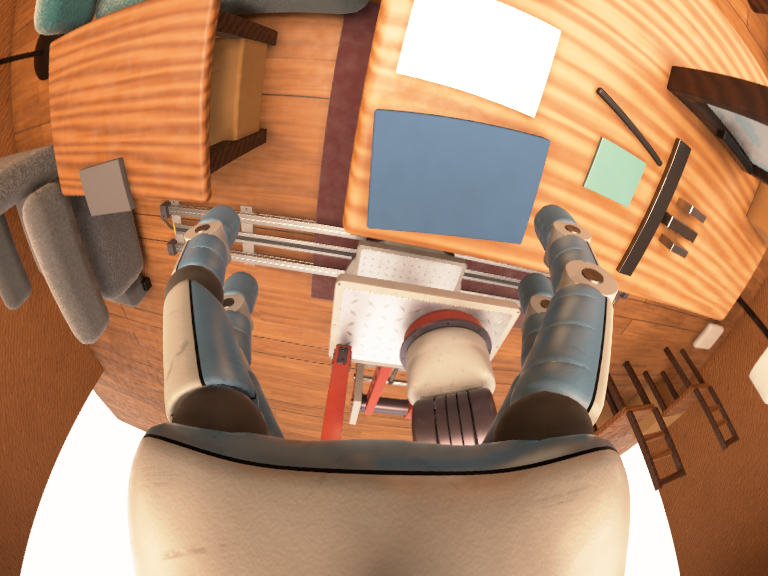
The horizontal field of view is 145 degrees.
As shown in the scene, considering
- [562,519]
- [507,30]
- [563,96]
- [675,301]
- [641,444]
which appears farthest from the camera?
[641,444]

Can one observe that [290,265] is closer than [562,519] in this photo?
No

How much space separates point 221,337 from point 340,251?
1.304m

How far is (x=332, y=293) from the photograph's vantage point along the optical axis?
1.500 metres

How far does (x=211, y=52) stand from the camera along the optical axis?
1.489 feet

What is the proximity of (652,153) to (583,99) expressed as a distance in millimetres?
189

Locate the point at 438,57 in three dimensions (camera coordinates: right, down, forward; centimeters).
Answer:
(7.6, -32.1, 33.4)

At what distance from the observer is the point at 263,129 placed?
39.58 inches

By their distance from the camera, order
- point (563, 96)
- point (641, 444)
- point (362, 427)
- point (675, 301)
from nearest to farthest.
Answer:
point (563, 96) → point (675, 301) → point (641, 444) → point (362, 427)

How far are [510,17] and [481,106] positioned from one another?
0.506 feet

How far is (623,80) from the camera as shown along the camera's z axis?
31.3 centimetres

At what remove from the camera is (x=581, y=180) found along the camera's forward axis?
1.432ft

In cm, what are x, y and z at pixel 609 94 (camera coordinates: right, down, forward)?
(37.6, -32.3, 33.5)

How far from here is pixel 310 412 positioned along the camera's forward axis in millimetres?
2279

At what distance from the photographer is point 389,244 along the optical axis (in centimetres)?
107.4

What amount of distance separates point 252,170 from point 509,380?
2030 millimetres

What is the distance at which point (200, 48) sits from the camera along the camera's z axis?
43.0 centimetres

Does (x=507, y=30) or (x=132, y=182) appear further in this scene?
(x=132, y=182)

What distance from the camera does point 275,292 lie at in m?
1.528

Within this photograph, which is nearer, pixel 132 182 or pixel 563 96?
pixel 563 96

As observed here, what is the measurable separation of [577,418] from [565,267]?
0.162ft

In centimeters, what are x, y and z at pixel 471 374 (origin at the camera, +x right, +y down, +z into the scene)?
(13.7, 13.5, 45.0)

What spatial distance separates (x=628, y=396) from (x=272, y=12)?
3.883 m
